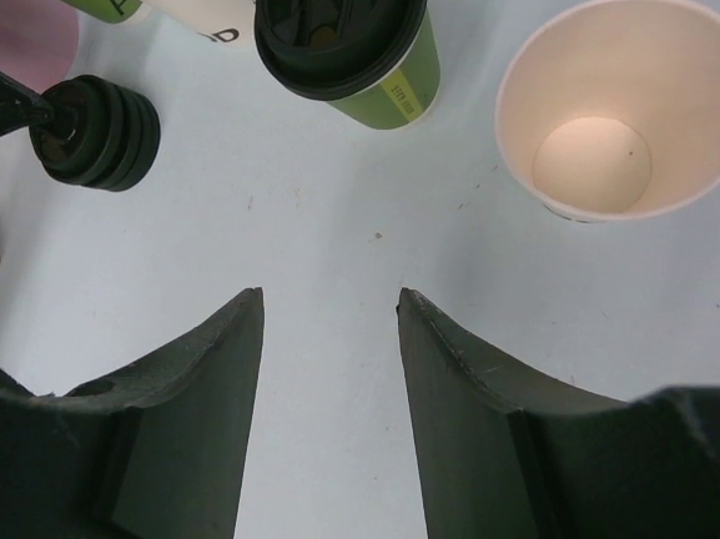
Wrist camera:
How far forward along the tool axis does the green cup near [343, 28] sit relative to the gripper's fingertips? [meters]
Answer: 0.130
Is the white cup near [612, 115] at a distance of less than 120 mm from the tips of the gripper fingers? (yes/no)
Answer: No
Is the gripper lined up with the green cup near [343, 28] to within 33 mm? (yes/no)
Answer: Yes
